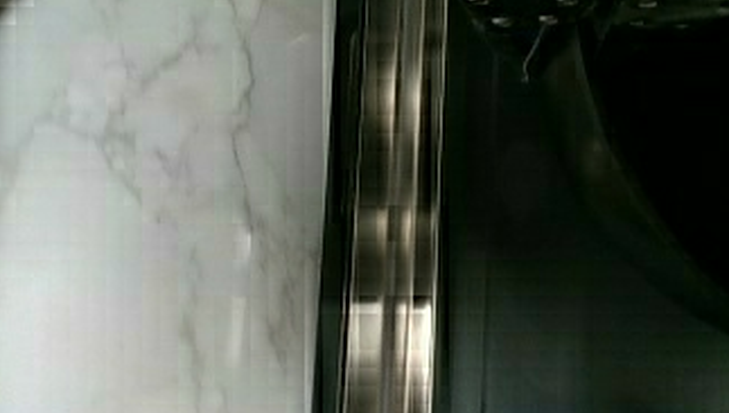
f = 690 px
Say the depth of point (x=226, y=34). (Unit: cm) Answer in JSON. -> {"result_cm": 26.5}
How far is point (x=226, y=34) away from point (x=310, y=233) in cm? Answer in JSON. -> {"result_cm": 8.1}
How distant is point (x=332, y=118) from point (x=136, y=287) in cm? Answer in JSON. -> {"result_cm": 9.0}
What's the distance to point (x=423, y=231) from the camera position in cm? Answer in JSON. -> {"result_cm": 23.5}
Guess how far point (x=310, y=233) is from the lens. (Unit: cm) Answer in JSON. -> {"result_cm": 26.9}
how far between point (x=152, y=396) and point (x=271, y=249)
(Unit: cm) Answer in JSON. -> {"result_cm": 6.4}
